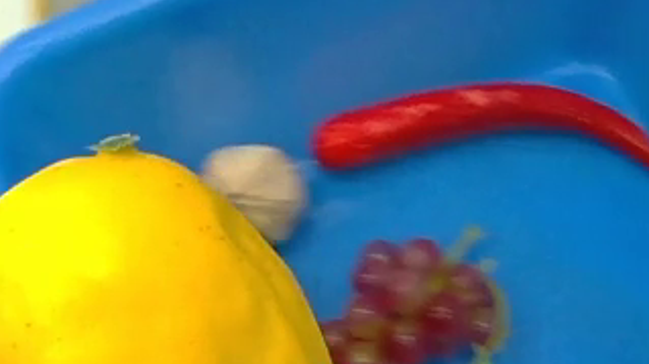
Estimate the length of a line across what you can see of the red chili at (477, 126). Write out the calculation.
Real size: about 14.3 cm
Endpoints: (322, 123), (646, 131)
Size in the image = sqrt((646 - 322)^2 + (131 - 123)^2) = 324 px
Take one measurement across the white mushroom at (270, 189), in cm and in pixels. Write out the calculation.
Real size: about 4.7 cm
Endpoints: (224, 147), (300, 217)
Size in the image = sqrt((300 - 224)^2 + (217 - 147)^2) = 103 px
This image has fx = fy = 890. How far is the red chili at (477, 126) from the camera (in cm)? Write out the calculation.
Depth = focal length * real size / size in the image = 890 * 14.3 / 324 = 39.3 cm
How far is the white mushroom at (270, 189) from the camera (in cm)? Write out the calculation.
Depth = focal length * real size / size in the image = 890 * 4.7 / 103 = 40.6 cm
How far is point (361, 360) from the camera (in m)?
0.348
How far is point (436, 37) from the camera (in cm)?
38.5
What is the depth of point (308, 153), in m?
0.421
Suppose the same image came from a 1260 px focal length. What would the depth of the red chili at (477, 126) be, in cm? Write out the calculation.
Depth = focal length * real size / size in the image = 1260 * 14.3 / 324 = 55.6 cm
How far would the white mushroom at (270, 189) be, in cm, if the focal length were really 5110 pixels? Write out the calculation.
Depth = focal length * real size / size in the image = 5110 * 4.7 / 103 = 233.2 cm
